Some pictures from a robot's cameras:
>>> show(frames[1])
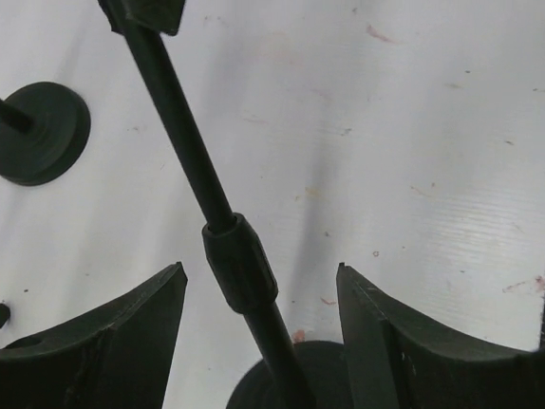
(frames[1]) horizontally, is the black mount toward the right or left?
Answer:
left
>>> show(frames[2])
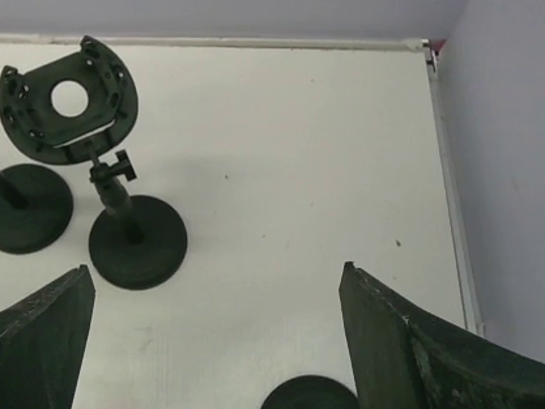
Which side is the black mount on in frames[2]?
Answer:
left
